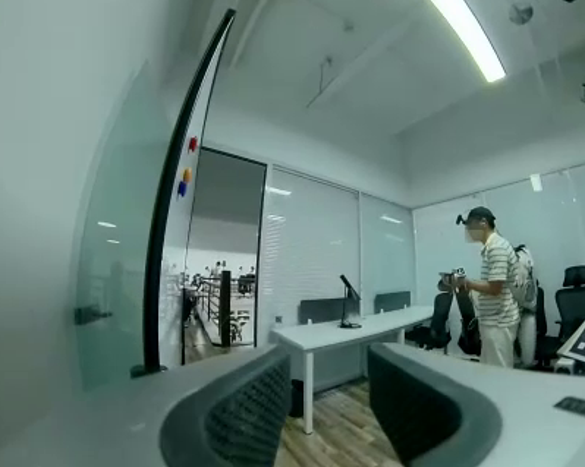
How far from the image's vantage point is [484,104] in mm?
2156

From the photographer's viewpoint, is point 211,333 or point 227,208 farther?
point 211,333

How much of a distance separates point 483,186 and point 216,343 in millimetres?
4634

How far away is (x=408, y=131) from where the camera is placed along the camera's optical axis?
131.02 inches

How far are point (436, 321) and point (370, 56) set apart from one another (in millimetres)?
3034

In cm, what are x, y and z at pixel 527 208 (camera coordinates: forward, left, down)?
(174.8, -276.6, -31.2)

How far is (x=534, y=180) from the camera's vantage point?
65.49 inches

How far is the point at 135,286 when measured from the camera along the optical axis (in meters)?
1.303

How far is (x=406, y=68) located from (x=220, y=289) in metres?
4.012

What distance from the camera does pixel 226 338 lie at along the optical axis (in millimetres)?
3370

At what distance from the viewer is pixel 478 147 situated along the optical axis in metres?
2.291

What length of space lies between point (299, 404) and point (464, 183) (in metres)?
3.321

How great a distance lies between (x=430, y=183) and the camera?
295.0 centimetres

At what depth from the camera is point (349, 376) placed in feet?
7.247

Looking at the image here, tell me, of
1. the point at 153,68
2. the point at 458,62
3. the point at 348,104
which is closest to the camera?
the point at 153,68

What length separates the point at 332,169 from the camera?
2.558 meters

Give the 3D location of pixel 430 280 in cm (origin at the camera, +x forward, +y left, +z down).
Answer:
(281.9, -201.0, 70.7)

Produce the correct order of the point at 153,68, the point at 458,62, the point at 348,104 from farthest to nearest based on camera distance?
the point at 348,104
the point at 458,62
the point at 153,68

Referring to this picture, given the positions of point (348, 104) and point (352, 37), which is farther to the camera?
point (348, 104)

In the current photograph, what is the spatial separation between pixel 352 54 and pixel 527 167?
8.266 feet

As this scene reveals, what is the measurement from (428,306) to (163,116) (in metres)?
3.778

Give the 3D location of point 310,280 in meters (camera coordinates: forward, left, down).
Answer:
(2.218, -0.172, 0.479)

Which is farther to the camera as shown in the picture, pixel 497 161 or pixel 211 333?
pixel 211 333
